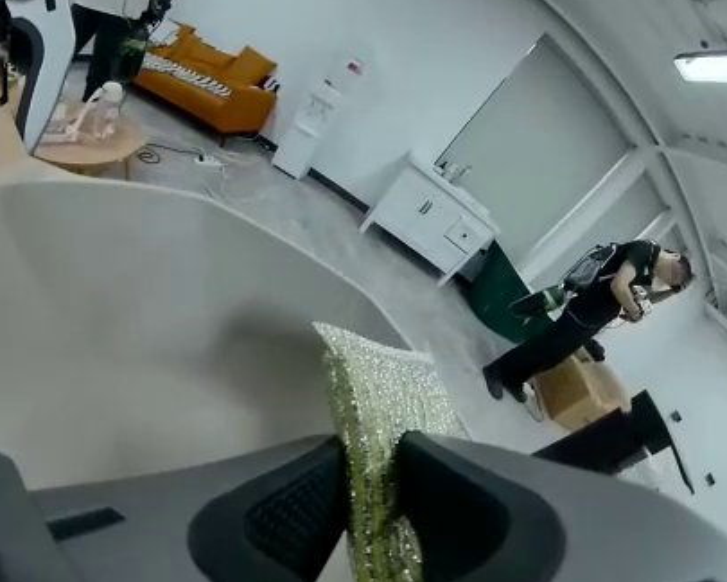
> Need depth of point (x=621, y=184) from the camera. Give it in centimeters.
I'd estimate 214.6 cm.
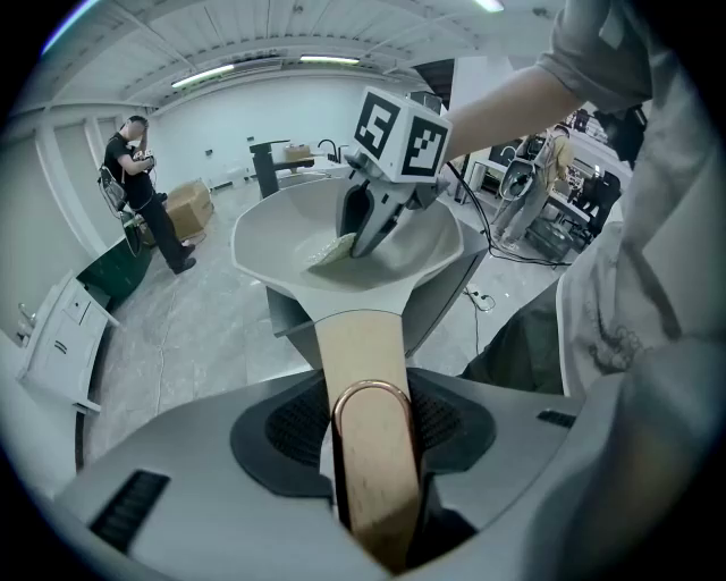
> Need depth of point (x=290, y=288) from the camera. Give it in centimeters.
I'd estimate 12.5 cm.
